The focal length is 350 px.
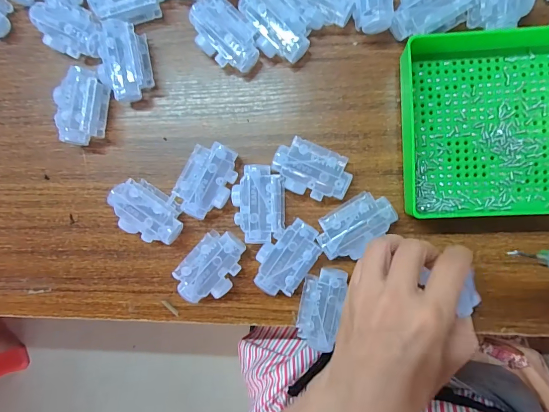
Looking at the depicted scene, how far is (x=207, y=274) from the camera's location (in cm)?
30.9

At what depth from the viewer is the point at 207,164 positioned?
308 millimetres

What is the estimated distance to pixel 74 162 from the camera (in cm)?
34.7

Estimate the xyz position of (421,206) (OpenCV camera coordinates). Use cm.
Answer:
(12.8, 0.0, 30.4)

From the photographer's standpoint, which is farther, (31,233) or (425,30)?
(31,233)

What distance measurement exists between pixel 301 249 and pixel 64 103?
0.840 feet

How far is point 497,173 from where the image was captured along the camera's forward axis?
29.9 centimetres

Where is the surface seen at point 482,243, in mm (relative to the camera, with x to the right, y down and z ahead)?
(187, 34, 313)

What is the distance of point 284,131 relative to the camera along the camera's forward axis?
1.083ft

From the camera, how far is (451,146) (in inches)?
11.97

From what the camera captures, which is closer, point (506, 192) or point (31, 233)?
point (506, 192)

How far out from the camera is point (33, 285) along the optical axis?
0.352 metres

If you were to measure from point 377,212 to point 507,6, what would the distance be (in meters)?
0.198

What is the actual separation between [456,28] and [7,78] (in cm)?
43.5

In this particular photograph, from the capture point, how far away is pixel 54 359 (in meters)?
1.119

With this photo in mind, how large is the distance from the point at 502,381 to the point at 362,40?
37.5 cm

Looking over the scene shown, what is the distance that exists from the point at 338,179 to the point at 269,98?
0.103 meters

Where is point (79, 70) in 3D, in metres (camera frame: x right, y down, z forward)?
(-0.179, -0.124, 0.319)

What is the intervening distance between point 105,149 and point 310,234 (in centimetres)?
21.8

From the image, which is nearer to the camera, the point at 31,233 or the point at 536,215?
the point at 536,215

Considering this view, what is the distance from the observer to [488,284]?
12.33 inches
